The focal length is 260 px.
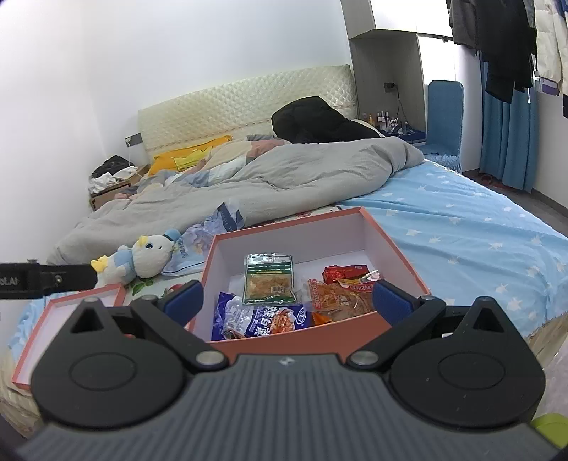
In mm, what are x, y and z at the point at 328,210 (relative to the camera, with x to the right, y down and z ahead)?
(123, -26, 801)

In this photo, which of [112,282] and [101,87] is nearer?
[112,282]

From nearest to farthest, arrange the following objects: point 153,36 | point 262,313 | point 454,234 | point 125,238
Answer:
1. point 262,313
2. point 454,234
3. point 125,238
4. point 153,36

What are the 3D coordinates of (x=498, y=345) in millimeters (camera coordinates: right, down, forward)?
(57, 34, 48)

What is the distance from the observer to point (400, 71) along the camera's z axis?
179.1cm

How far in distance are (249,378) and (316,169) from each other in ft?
3.133

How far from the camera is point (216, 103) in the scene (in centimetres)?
186.7

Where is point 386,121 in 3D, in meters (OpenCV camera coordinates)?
(0.840, -0.837, 2.049)

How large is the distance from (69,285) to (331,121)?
4.183 ft

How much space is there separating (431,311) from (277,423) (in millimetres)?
61

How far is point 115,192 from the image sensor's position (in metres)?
1.657

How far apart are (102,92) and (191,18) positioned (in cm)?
101.0

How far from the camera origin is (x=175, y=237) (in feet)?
2.316

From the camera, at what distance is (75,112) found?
1.466 metres

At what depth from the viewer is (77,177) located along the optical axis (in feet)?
4.925

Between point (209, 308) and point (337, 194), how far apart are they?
1.811 ft

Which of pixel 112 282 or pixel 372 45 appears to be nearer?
pixel 112 282

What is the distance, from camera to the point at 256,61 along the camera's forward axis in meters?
1.839

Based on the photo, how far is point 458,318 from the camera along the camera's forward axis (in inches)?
2.83

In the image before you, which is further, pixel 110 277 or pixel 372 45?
pixel 372 45

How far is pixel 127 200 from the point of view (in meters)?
1.111

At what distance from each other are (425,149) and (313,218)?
1.520 m

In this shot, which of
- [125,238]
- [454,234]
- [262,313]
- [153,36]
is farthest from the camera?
[153,36]
